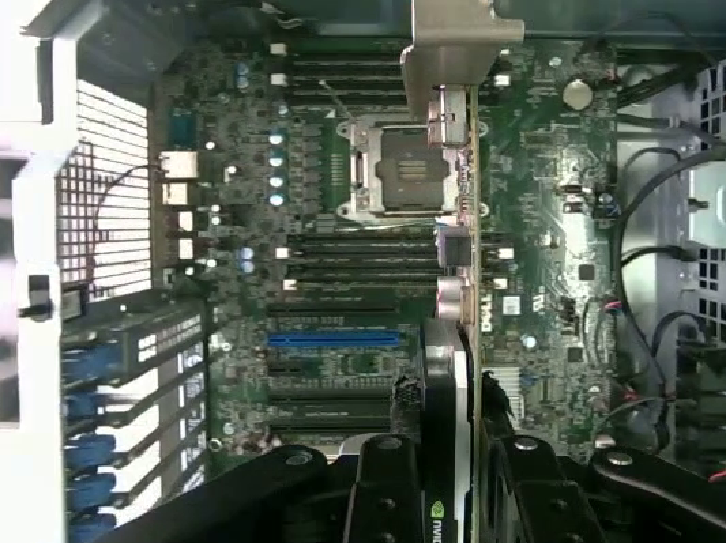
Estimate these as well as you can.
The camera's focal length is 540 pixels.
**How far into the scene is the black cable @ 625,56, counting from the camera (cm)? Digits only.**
38.0

